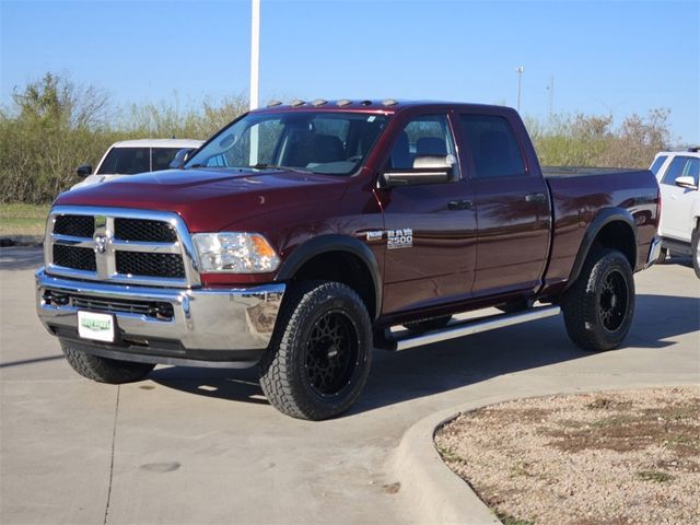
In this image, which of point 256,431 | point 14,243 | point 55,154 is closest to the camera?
point 256,431

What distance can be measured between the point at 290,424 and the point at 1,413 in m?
1.88

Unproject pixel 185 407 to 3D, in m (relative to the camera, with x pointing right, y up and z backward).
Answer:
(-1.11, -0.98, -7.15)

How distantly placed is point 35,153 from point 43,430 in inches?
927

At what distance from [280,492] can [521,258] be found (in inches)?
143

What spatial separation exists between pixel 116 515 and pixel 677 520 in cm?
260

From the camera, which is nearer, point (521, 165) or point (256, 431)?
point (256, 431)

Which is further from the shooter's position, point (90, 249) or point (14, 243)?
point (14, 243)

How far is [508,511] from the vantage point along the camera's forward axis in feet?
16.0

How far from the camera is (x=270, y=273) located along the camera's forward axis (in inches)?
251

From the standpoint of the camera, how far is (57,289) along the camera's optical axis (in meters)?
6.91

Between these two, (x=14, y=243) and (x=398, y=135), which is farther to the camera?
(x=14, y=243)

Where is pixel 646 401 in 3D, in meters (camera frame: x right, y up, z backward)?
(2.04, -0.96, -7.25)

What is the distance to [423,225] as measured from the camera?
743cm

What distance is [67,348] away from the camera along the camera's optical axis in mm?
7547

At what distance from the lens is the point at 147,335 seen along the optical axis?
6438mm

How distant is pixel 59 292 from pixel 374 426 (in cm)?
223

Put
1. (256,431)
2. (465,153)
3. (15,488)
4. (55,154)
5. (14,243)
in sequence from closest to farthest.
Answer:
(15,488), (256,431), (465,153), (14,243), (55,154)

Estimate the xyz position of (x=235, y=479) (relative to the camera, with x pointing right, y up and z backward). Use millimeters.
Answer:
(-606, -1152, -5609)

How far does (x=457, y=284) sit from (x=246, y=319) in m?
2.13

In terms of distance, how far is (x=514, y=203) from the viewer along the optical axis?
8.28 m

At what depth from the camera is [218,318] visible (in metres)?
6.25

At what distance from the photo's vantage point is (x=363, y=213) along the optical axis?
6961 millimetres
